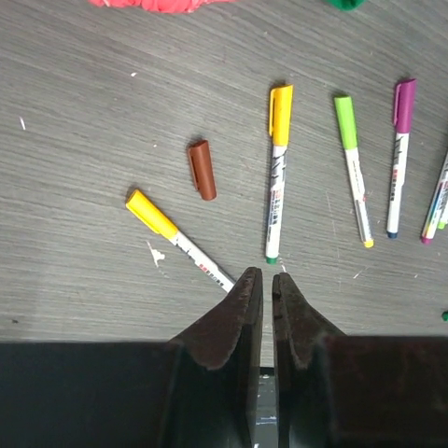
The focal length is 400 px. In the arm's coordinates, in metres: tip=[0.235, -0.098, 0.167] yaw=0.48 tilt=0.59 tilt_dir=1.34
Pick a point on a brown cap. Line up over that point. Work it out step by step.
Brown cap: at (199, 158)
Going straight down, the gripper lands at: (178, 165)
Error right in the picture ≈ 0.012 m
Error up in the picture ≈ 0.007 m
Picture right, in the arm's axes = (cos(yaw), sin(yaw)) = (cos(0.48), sin(0.48)) = (0.887, 0.462)
Picture up, in the arm's axes = (-sin(yaw), cos(yaw)) = (-0.462, 0.887)
Move = error right × picture right + error up × picture up = 0.012 × (0.887, 0.462) + 0.007 × (-0.462, 0.887) = (0.007, 0.012) m
Target = tip + move = (0.235, -0.098) + (0.007, 0.012) = (0.242, -0.086) m
Distance to move = √(0.007² + 0.012²) = 0.014 m
Lined up already (within 0.02 m)? 0.014 < 0.02, so yes
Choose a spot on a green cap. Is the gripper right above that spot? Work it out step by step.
Green cap: at (345, 114)
Going straight down, the gripper lands at: (178, 165)
Error right in the picture ≈ 0.123 m
Error up in the picture ≈ 0.029 m
Picture right, in the arm's axes = (cos(yaw), sin(yaw)) = (cos(0.48), sin(0.48)) = (0.887, 0.462)
Picture up, in the arm's axes = (-sin(yaw), cos(yaw)) = (-0.462, 0.887)
Move = error right × picture right + error up × picture up = 0.123 × (0.887, 0.462) + 0.029 × (-0.462, 0.887) = (0.096, 0.083) m
Target = tip + move = (0.235, -0.098) + (0.096, 0.083) = (0.331, -0.015) m
Distance to move = √(0.096² + 0.083²) = 0.127 m
Lined up (within 0.02 m)? 0.127 ≥ 0.02, so no
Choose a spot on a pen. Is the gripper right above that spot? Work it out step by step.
Pen: at (405, 88)
Going straight down, the gripper lands at: (178, 165)
Error right in the picture ≈ 0.175 m
Error up in the picture ≈ 0.046 m
Picture right, in the arm's axes = (cos(yaw), sin(yaw)) = (cos(0.48), sin(0.48)) = (0.887, 0.462)
Picture up, in the arm's axes = (-sin(yaw), cos(yaw)) = (-0.462, 0.887)
Move = error right × picture right + error up × picture up = 0.175 × (0.887, 0.462) + 0.046 × (-0.462, 0.887) = (0.134, 0.122) m
Target = tip + move = (0.235, -0.098) + (0.134, 0.122) = (0.369, 0.024) m
Distance to move = √(0.134² + 0.122²) = 0.181 m
Lined up (within 0.02 m)? 0.181 ≥ 0.02, so no
